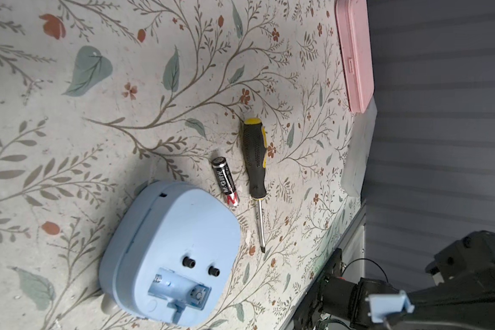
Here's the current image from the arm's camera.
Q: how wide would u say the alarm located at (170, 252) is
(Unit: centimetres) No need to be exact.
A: 9
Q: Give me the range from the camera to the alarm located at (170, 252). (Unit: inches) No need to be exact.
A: 7
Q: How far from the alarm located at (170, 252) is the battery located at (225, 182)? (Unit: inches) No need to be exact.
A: 4
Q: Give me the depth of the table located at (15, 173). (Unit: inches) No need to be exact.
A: 6
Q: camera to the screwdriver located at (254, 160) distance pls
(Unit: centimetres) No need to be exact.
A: 29
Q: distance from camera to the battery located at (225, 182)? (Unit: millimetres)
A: 270
